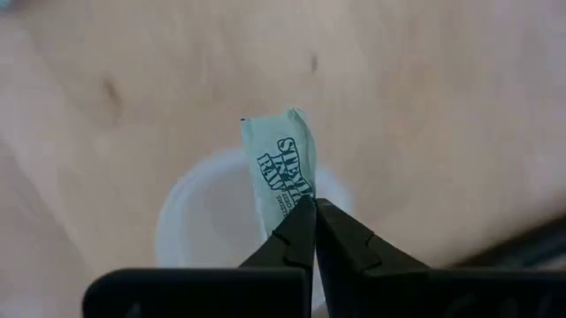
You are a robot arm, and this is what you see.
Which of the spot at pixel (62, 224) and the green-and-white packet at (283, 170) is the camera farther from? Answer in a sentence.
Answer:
Between the green-and-white packet at (283, 170) and the spot at pixel (62, 224), the one that lies farther from the camera is the spot at pixel (62, 224).
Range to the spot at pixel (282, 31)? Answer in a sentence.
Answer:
The camera is separated from the spot at pixel (282, 31) by 180 millimetres.
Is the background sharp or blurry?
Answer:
Blurry
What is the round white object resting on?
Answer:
A light wooden surface
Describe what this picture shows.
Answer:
A black gripper is at a small pale green packet with dark printing, above a round white object on a light wooden surface.
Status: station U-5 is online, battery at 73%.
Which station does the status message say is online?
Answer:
U-5
